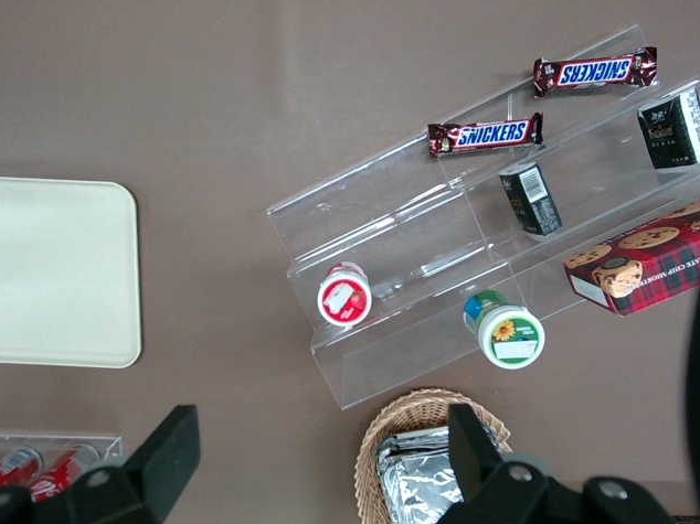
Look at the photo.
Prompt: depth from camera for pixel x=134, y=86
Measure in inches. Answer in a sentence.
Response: Looking through the camera, pixel x=134, y=86 is about 21.8 inches away.

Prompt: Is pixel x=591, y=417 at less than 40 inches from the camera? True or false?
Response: True

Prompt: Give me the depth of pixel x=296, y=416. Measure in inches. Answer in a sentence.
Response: Pixel x=296, y=416 is at a depth of 24.7 inches.

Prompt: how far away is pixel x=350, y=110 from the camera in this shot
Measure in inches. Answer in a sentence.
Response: As far as I can tell, pixel x=350, y=110 is 21.7 inches from the camera.

